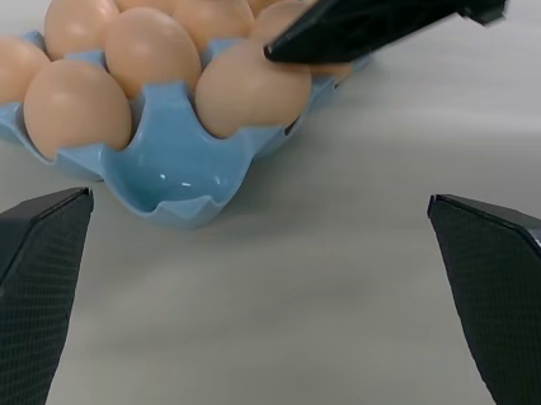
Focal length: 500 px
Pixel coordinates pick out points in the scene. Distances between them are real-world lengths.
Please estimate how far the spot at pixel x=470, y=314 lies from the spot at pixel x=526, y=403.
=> 1.8 cm
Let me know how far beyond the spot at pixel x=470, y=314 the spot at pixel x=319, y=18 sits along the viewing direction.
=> 8.7 cm
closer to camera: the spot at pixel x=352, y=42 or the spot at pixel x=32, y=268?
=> The spot at pixel x=32, y=268
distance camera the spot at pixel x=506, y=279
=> 8.0 cm
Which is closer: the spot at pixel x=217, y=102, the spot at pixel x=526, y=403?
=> The spot at pixel x=526, y=403
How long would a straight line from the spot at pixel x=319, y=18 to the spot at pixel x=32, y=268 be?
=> 14.2 cm
